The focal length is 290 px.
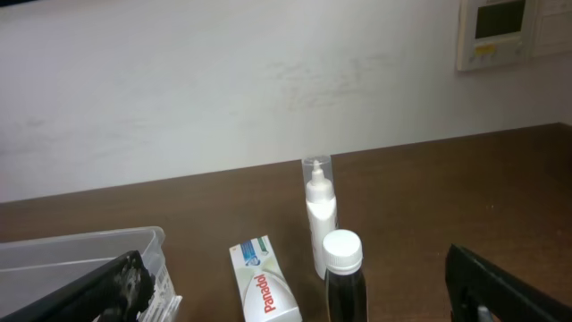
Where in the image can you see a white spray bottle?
[319,216]

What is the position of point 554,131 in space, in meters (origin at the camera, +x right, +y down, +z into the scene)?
(0.545, -0.058, 0.577)

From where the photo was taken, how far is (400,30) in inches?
21.33

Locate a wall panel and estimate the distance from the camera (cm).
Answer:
(509,32), 53.3 cm

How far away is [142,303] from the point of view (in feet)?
0.28

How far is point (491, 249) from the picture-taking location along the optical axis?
33.2 cm

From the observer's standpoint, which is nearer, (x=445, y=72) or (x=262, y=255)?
(x=262, y=255)

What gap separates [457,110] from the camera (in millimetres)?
601

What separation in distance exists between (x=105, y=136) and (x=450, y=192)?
2.252 feet

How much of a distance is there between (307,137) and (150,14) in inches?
15.30

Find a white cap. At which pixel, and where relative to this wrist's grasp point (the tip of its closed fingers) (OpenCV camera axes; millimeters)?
[342, 249], offset (44, 32, 120)

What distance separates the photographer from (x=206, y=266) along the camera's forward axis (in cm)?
38.4

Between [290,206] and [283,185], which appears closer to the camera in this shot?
[290,206]

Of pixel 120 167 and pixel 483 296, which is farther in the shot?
pixel 120 167

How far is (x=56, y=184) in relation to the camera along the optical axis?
0.68 meters

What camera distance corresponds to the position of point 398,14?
53.1 centimetres

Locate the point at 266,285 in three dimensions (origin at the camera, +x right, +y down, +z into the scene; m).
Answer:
(-0.018, 0.132, 0.304)

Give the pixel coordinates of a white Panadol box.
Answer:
(264, 285)

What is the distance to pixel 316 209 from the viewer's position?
29.0cm

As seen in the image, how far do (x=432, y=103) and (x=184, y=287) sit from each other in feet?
1.85

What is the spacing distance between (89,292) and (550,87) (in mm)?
800
